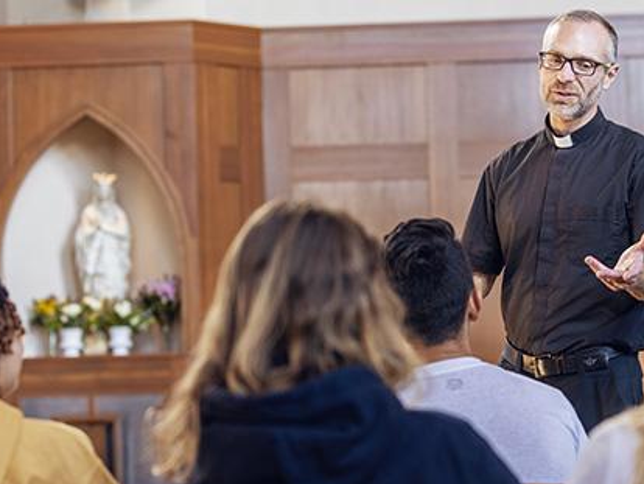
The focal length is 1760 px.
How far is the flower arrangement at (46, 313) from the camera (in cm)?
858.6
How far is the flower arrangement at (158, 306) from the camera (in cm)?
854.7
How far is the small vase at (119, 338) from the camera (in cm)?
846.9
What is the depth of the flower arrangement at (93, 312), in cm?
853.1
